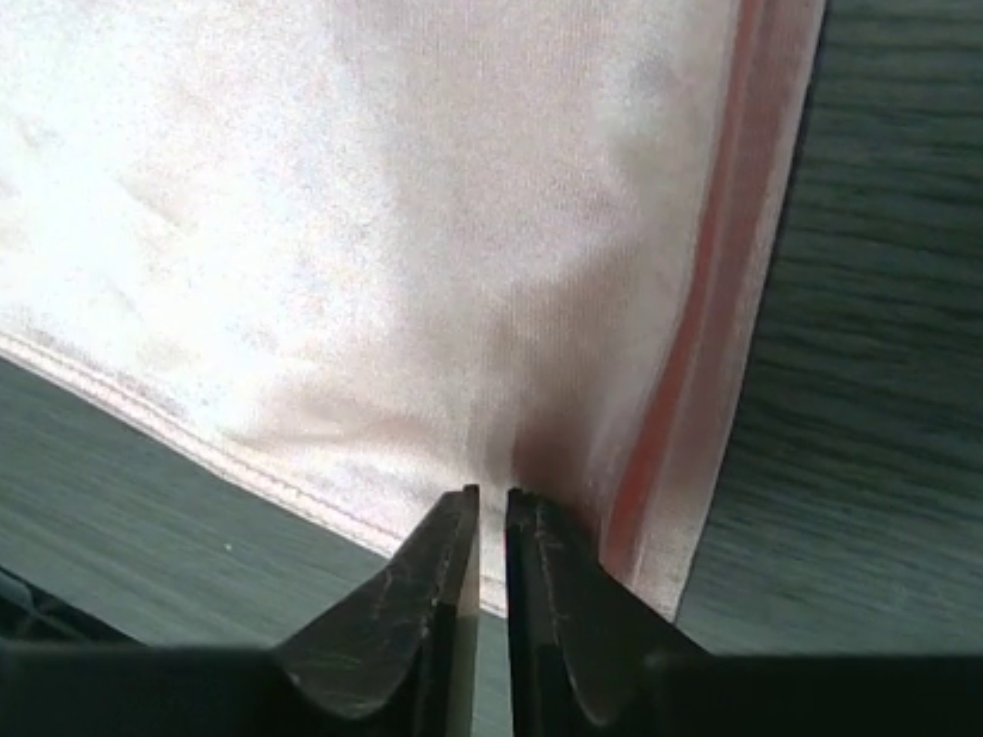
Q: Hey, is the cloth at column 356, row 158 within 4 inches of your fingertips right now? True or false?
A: True
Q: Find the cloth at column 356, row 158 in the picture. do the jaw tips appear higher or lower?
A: Lower
